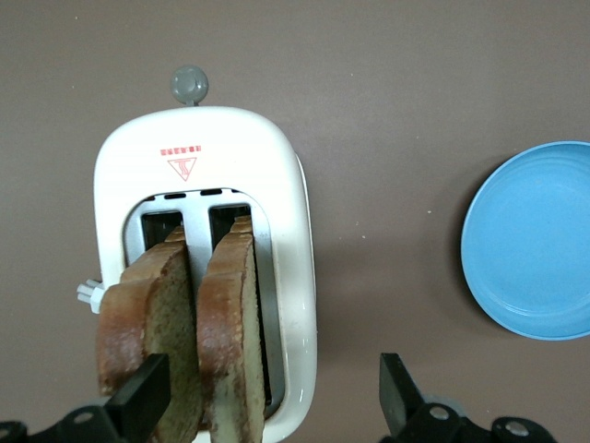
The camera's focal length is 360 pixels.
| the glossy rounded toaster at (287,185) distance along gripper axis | 2 in |
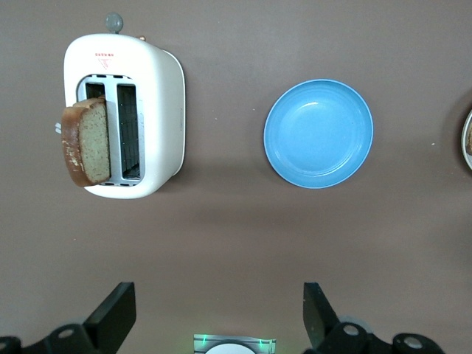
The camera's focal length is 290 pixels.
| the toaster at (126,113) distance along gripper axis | 10 in |
